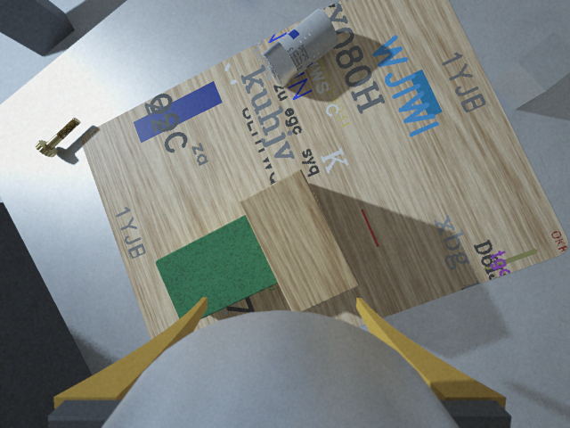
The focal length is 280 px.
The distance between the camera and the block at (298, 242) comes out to 7.6 in.
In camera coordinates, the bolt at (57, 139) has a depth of 11.6 in.
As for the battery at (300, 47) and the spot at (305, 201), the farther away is the battery at (300, 47).
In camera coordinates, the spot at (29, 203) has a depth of 12.3 in.
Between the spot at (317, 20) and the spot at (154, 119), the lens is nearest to the spot at (317, 20).
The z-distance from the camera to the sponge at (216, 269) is 9.3 in.
